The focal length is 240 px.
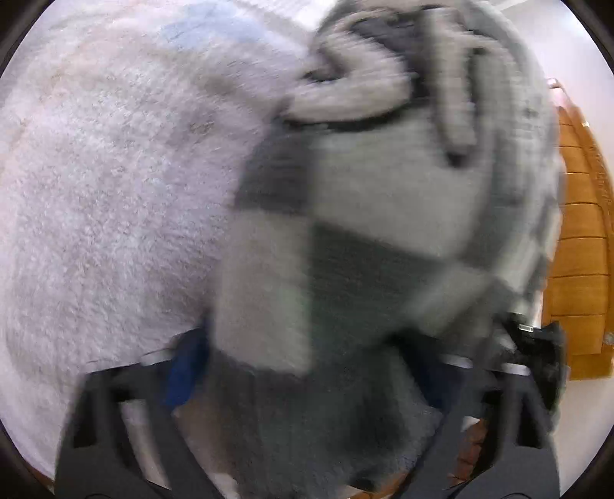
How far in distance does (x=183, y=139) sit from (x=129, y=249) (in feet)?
0.217

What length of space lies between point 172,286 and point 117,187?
60 millimetres

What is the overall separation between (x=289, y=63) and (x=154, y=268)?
177 millimetres

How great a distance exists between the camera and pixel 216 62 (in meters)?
0.119

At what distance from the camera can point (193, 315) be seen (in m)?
0.106

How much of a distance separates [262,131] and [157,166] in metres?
0.067

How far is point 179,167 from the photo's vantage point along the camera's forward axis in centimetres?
10.7

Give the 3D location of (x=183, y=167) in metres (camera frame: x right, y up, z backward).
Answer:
(-0.067, 0.043, -0.108)

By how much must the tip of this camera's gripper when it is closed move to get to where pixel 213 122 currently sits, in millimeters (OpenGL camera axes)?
(-56, 109, 12)

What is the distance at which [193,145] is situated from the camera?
0.112m

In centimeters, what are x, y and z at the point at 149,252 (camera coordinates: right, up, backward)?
(-7.8, -0.3, -9.7)

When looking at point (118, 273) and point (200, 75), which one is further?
point (200, 75)

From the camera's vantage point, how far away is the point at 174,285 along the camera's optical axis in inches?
3.99

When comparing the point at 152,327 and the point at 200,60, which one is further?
the point at 200,60

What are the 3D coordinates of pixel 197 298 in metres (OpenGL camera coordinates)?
(-0.056, -0.026, -0.107)

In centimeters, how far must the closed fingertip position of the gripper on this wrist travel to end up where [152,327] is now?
8.6

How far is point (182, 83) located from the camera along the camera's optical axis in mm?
108

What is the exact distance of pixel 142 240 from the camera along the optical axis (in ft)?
0.313

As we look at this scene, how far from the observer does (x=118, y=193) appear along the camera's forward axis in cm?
8.9

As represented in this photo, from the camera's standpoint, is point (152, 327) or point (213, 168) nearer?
point (152, 327)

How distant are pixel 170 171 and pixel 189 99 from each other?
51 mm

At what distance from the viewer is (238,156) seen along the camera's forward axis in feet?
0.407

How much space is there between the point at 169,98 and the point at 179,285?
112mm
